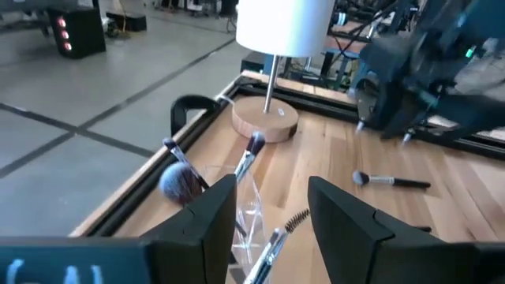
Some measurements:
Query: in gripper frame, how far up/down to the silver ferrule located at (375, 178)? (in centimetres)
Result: It's 15.6 centimetres down in the gripper's frame.
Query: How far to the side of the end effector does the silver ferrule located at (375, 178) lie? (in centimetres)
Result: 20.5 centimetres to the right or so.
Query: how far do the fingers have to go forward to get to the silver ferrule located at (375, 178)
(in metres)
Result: About 0.309 metres, forward only.
